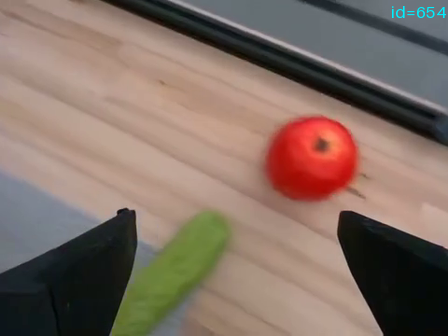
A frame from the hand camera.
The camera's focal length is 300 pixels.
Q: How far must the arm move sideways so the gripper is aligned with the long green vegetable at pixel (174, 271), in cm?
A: 4.1 left
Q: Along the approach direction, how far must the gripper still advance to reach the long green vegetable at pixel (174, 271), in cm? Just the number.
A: 8.9
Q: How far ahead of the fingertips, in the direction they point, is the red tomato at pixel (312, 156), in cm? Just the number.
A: 12.1
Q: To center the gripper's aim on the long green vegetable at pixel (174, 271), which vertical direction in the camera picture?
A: down
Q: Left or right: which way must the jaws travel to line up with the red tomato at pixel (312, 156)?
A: right
